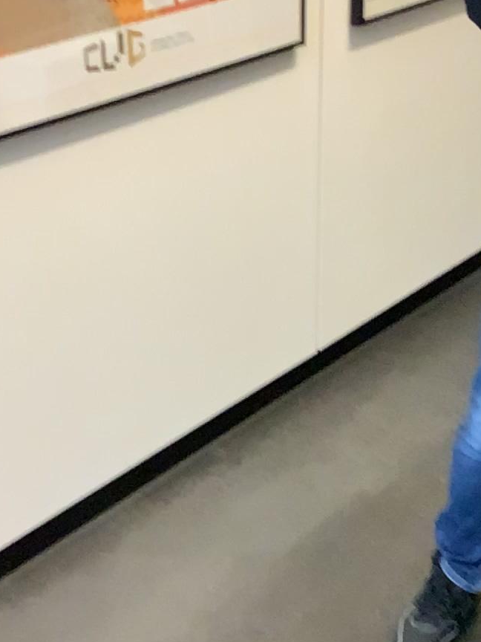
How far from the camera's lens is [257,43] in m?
2.31

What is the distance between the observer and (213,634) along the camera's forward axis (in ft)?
6.99

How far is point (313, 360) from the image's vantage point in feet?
9.56

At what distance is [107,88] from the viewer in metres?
2.06

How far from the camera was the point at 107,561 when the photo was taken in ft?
7.60

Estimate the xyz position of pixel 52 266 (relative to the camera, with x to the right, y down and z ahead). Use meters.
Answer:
(-0.33, -0.10, 2.12)

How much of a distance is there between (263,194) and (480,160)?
2.98 ft

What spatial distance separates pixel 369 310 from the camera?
2995mm

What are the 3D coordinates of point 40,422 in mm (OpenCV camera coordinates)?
(-366, 187, 2206)

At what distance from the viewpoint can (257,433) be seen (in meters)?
2.69

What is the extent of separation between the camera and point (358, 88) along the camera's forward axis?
267cm

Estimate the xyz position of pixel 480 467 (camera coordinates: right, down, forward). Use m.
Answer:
(0.38, 0.23, 1.84)

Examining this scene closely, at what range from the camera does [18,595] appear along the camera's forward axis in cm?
222
